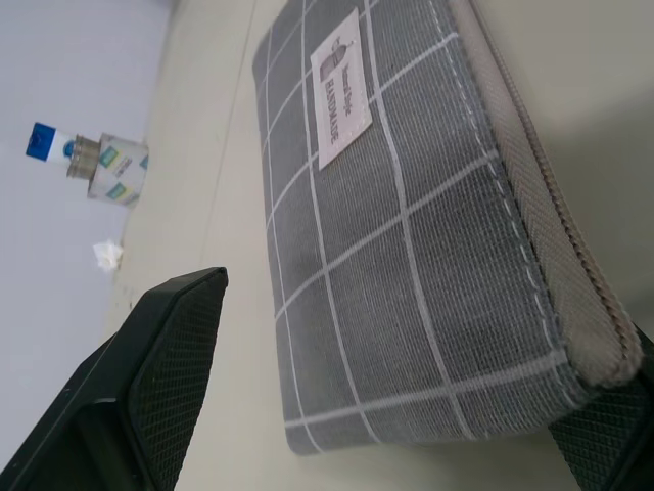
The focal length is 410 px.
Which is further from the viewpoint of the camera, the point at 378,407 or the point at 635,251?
the point at 378,407

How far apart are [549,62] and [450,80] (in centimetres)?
3.0

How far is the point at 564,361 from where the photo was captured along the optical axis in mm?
63

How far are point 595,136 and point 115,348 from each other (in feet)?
0.346

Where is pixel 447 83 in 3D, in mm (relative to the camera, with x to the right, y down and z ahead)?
(28, -39, 94)

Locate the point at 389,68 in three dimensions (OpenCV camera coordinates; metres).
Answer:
(0.018, -0.051, 0.113)

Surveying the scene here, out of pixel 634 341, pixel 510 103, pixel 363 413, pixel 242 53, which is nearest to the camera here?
pixel 634 341

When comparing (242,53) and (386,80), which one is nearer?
(386,80)

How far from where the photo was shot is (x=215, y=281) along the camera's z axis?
0.093m

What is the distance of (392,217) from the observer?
102 millimetres

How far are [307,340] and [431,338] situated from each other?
0.061m

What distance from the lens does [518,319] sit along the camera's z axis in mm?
70

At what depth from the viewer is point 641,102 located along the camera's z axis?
3.31 inches

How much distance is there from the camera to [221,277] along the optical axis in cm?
9.7

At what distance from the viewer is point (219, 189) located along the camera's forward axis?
0.303 metres

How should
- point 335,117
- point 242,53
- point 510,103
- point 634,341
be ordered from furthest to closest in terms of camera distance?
point 242,53
point 335,117
point 510,103
point 634,341

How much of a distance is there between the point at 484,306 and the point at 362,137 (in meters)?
0.065

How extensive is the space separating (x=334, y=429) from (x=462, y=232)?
7.4 cm

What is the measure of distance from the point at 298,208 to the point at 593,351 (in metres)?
0.101

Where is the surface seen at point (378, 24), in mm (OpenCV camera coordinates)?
(16, -68, 121)

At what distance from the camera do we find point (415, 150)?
0.322 feet

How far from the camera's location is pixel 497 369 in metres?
0.072
